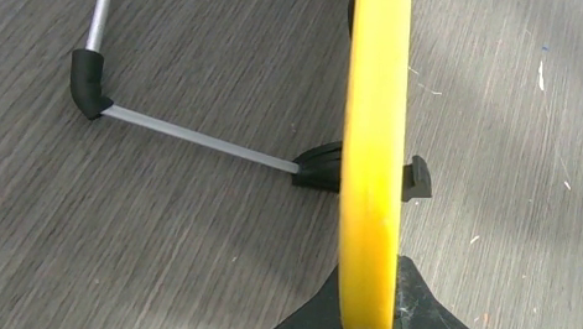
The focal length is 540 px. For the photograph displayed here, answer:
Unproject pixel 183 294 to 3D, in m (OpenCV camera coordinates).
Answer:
(-0.042, 0.053, 0.222)

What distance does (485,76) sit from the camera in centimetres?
36.4

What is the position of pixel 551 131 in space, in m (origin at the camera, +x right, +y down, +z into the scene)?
(0.201, -0.026, 0.390)

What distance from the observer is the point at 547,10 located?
43.3 centimetres

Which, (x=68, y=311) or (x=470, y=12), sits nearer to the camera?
(x=68, y=311)

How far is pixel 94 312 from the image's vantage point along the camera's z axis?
8.09 inches

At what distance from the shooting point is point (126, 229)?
0.719ft

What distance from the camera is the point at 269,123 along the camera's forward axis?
0.26m

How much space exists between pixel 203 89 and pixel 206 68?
10mm

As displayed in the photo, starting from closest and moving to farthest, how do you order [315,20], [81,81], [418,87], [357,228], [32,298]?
[357,228] → [32,298] → [81,81] → [315,20] → [418,87]

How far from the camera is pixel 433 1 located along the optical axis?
35.3 cm

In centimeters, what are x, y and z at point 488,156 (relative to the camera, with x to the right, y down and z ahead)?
(13.1, -0.6, 34.3)

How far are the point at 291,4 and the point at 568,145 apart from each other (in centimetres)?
25.5

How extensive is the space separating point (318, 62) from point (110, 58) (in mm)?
103

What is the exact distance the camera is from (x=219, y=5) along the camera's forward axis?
0.27m

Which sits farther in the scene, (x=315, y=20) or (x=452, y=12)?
(x=452, y=12)

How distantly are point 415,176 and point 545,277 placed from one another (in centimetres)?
15.4

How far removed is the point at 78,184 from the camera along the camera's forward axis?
0.21m

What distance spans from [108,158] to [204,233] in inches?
1.86

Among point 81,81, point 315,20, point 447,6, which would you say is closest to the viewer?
point 81,81

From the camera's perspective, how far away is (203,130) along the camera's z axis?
246 millimetres

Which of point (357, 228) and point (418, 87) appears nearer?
point (357, 228)

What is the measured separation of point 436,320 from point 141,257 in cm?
15.4
